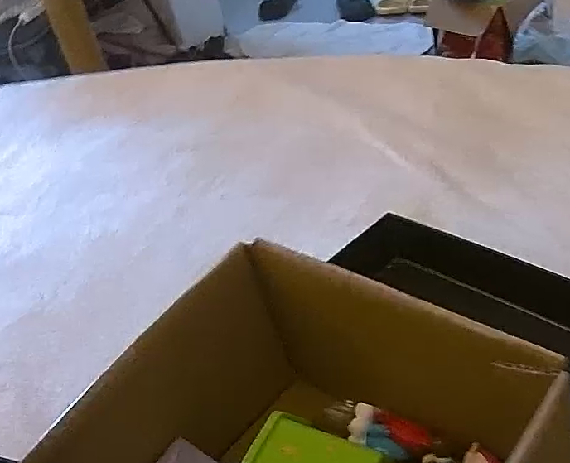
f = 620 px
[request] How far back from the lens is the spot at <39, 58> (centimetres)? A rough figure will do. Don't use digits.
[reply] One hundred sixty-one centimetres.
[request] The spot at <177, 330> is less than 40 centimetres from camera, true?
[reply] Yes.
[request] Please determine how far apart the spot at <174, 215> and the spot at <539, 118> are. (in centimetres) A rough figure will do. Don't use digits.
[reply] Thirty-one centimetres.
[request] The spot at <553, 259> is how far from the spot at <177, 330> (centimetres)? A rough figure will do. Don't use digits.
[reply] Twenty-four centimetres.
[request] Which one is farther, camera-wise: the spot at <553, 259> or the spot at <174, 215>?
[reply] The spot at <174, 215>.
